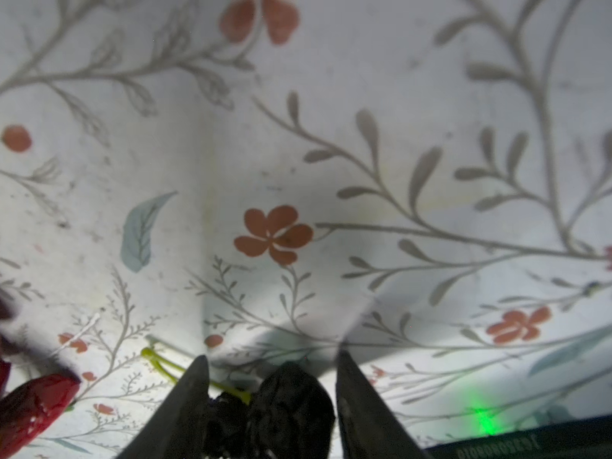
Who's closer to the camera, the point at x=156, y=430 or the point at x=63, y=371? Answer: the point at x=156, y=430
How far is the point at x=150, y=274 from where the picture was taken? I need it in millimetres. Answer: 74 millimetres
Could you check which is nearer to the camera, the point at x=379, y=300 or the point at x=504, y=127? Answer: the point at x=504, y=127
How distant is the point at x=63, y=371 from the point at x=150, y=274? I need it in millimetres. Answer: 84 millimetres
Estimate how far from the lens the point at x=401, y=59 is. I need it in millimetres. Answer: 47 millimetres
I want to know how far the point at x=265, y=354 is from the camera. I need it in millimetres. Answer: 96 millimetres
How far from the point at x=265, y=354 is the point at x=379, y=300? I need it in millimetres. Answer: 47 millimetres
